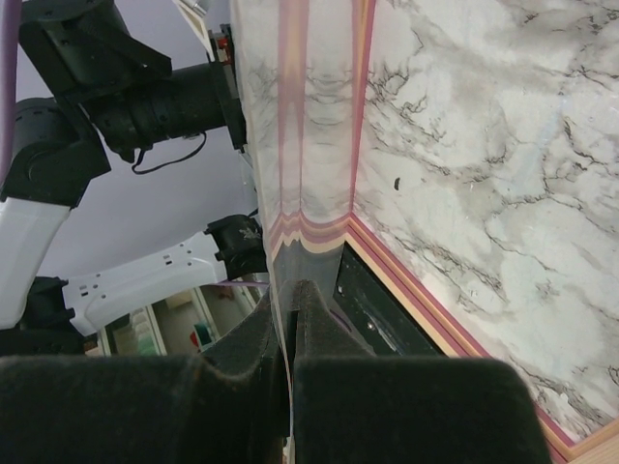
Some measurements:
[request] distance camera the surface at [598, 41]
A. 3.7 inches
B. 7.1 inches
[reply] B
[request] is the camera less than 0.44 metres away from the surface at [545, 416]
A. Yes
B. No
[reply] A
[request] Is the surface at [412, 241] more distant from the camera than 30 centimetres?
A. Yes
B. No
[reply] A
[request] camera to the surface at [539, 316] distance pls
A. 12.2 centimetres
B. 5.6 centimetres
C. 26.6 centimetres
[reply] C
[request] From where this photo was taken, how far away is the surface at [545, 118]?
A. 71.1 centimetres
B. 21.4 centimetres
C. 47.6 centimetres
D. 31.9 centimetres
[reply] B
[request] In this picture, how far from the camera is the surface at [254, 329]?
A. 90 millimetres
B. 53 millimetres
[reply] A
